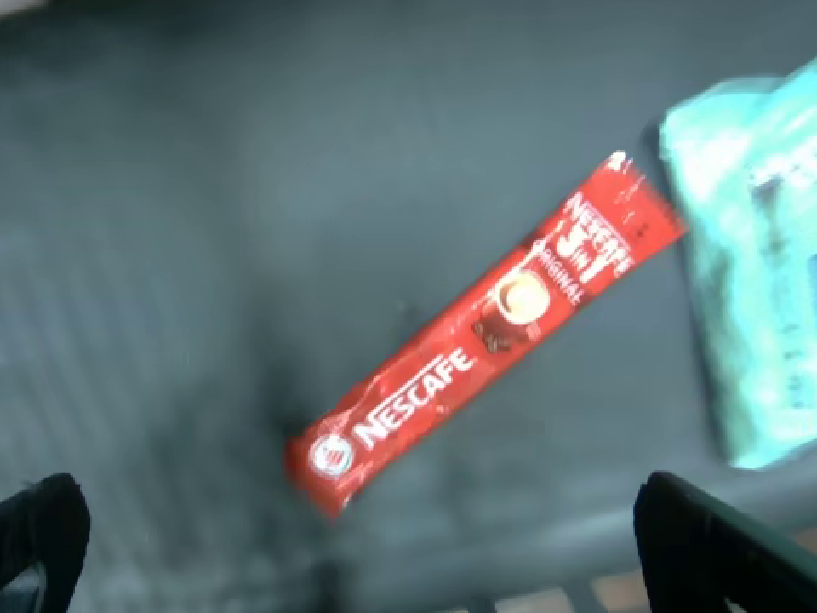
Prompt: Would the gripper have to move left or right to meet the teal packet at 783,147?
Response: The lateral correction needed for the teal packet at 783,147 is to the right.

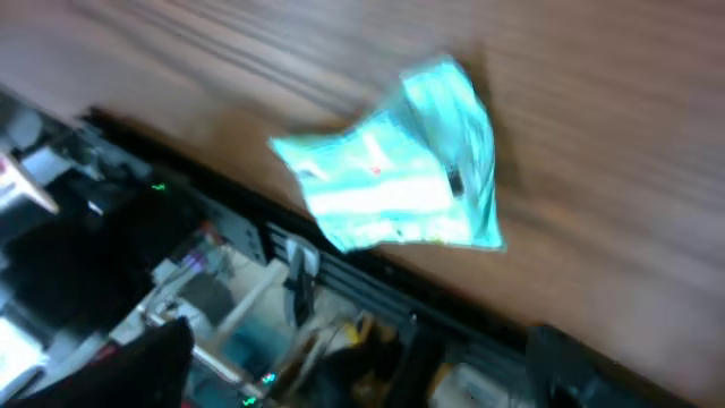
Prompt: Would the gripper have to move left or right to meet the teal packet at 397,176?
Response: The lateral correction needed for the teal packet at 397,176 is to the right.

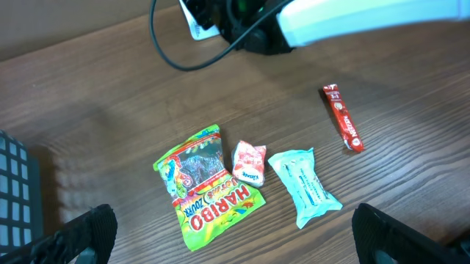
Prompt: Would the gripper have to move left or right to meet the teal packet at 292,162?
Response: The lateral correction needed for the teal packet at 292,162 is to the right.

